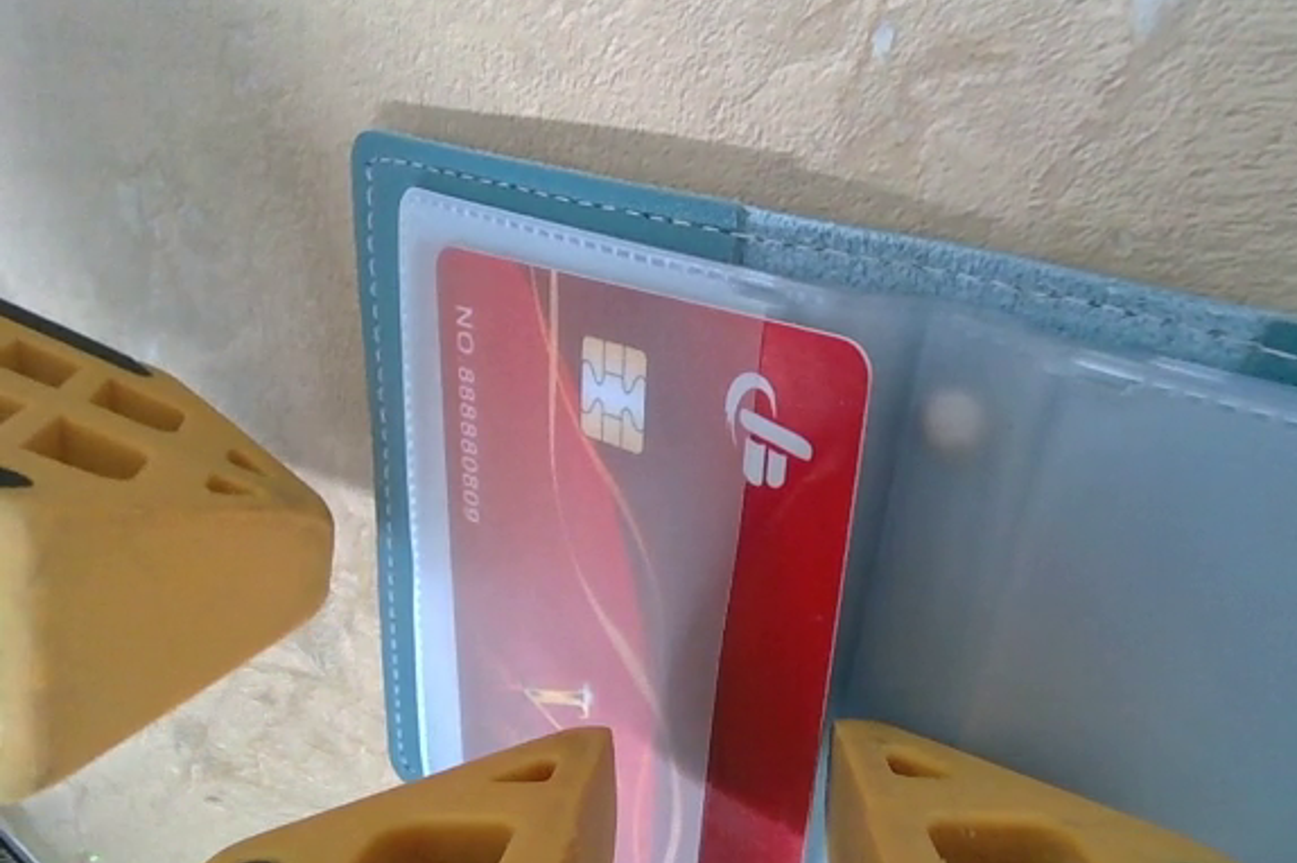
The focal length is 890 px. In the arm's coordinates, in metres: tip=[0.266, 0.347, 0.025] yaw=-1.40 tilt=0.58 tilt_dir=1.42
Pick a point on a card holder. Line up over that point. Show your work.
Card holder: at (1146, 579)
Going straight down, the gripper lands at: (743, 746)
Error right in the picture ≈ 0.037 m
Error up in the picture ≈ 0.027 m
Picture right, in the arm's axes = (cos(yaw), sin(yaw)) = (cos(-1.40), sin(-1.40)) = (0.170, -0.985)
Picture up, in the arm's axes = (-sin(yaw), cos(yaw)) = (0.985, 0.170)
Move = error right · picture right + error up · picture up = 0.037 · (0.170, -0.985) + 0.027 · (0.985, 0.170) = (0.033, -0.032) m
New position = tip + move = (0.266, 0.347) + (0.033, -0.032) = (0.299, 0.315) m
Distance to move = √(0.033² + (-0.032)²) = 0.046 m
Lined up to begin with (within 0.02 m)? 0.046 ≥ 0.02, so no
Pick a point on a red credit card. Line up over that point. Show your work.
Red credit card: at (656, 448)
Going straight down, the gripper lands at: (743, 746)
Error right in the picture ≈ -0.010 m
Error up in the picture ≈ 0.032 m
Picture right, in the arm's axes = (cos(yaw), sin(yaw)) = (cos(-1.40), sin(-1.40)) = (0.170, -0.985)
Picture up, in the arm's axes = (-sin(yaw), cos(yaw)) = (0.985, 0.170)
Move = error right · picture right + error up · picture up = -0.010 · (0.170, -0.985) + 0.032 · (0.985, 0.170) = (0.030, 0.015) m
New position = tip + move = (0.266, 0.347) + (0.030, 0.015) = (0.296, 0.362) m
Distance to move = √(0.030² + 0.015²) = 0.034 m
Lined up to begin with (within 0.02 m)? 0.034 ≥ 0.02, so no
